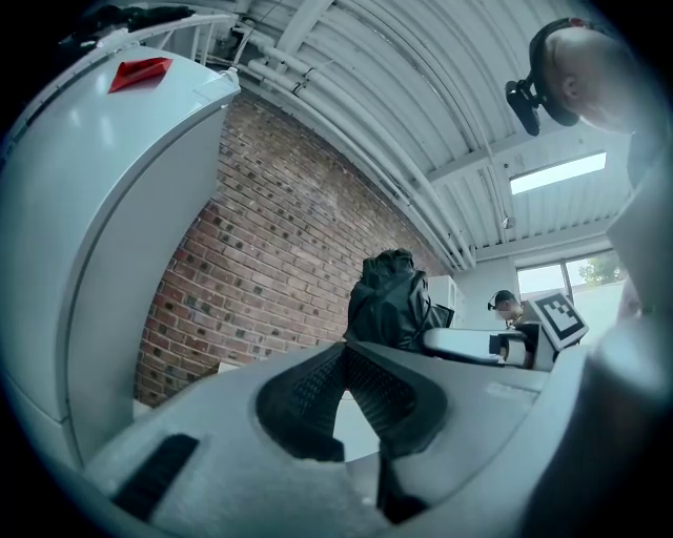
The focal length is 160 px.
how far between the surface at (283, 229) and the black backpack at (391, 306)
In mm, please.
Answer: roughly 871 millimeters
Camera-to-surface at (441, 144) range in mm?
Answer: roughly 1256 millimeters
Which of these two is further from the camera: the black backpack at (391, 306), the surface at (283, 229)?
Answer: the surface at (283, 229)
